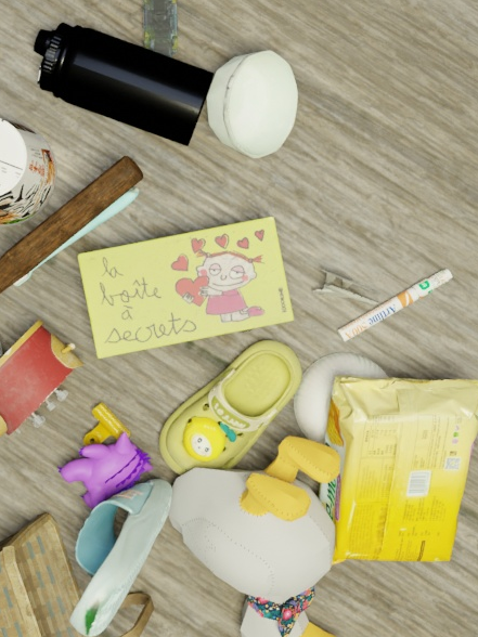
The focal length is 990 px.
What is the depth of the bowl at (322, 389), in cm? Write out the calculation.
Edges: (375, 362), (303, 434)
True size parallel to the image plane ≈ 11.4 cm
Apparent size = √((375 − 303)² + (434 − 362)²) = 102 px
Distance from the camera = focal length × true size / apparent size = 990 × 11.4 / 102 = 110.6 cm
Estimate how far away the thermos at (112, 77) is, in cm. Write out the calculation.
Edges: (33, 47), (203, 109)
True size parallel to the image plane ≈ 20.1 cm
Apparent size = √((203 − 33)² + (109 − 47)²) = 181 px
Distance from the camera = focal length × true size / apparent size = 990 × 20.1 / 181 = 109.9 cm
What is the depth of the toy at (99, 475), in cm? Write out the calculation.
Edges: (88, 507), (147, 454)
True size parallel to the image plane ≈ 8.8 cm
Apparent size = √((147 − 88)² + (507 − 454)²) = 79 px
Distance from the camera = focal length × true size / apparent size = 990 × 8.8 / 79 = 110.3 cm
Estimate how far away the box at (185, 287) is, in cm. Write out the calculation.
Edges: (86, 306), (283, 268)
True size parallel to the image plane ≈ 22.4 cm
Apparent size = √((283 − 86)² + (306 − 268)²) = 201 px
Distance from the camera = focal length × true size / apparent size = 990 × 22.4 / 201 = 110.3 cm
